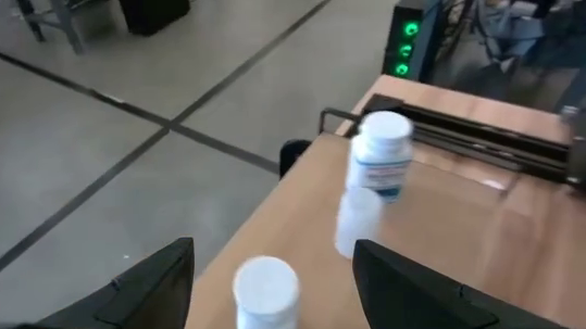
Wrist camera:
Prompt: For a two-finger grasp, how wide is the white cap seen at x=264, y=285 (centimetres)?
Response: 3.9 cm

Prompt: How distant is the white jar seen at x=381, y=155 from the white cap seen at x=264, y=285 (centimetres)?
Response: 16.7 cm

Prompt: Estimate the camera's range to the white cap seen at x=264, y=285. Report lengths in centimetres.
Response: 21.2 cm

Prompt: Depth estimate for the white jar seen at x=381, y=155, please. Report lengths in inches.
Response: 12.0 in

